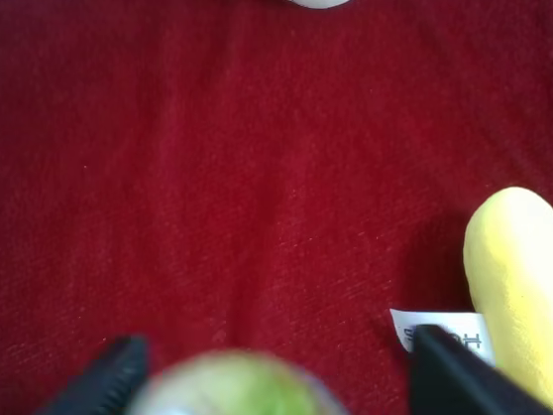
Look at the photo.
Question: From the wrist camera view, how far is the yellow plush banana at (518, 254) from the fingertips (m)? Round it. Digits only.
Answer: 0.13

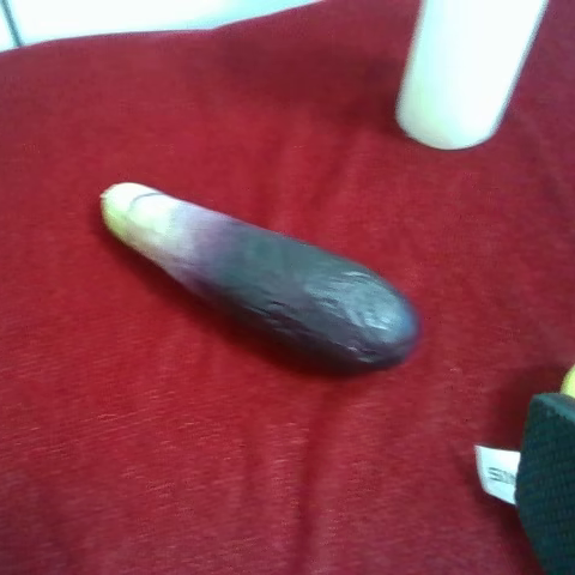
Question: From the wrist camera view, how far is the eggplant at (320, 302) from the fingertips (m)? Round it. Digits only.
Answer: 0.17

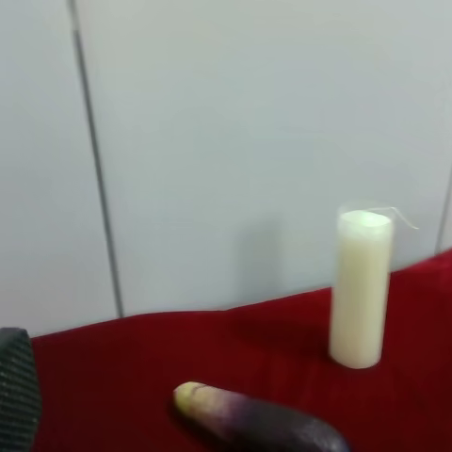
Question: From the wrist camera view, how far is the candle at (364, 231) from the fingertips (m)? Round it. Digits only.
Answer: 0.36

